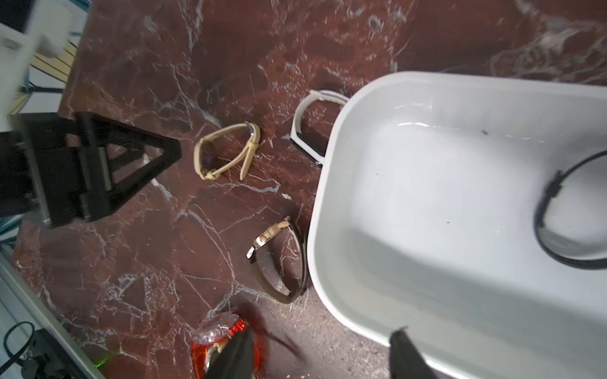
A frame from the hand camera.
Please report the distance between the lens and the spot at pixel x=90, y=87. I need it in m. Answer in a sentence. From the lens, the spot at pixel x=90, y=87 is about 0.434 meters away.
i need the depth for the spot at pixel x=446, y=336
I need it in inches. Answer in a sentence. The depth of the spot at pixel x=446, y=336 is 8.0 inches.
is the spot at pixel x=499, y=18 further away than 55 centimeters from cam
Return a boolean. False
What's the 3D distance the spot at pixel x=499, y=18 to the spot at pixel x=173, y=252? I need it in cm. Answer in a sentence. The spot at pixel x=173, y=252 lies at a distance from the spot at pixel x=499, y=18 of about 38.9 centimeters.
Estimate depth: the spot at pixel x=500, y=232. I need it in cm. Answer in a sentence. From the viewpoint of this photo, the spot at pixel x=500, y=232 is 21.2 centimeters away.
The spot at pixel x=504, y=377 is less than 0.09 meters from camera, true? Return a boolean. False
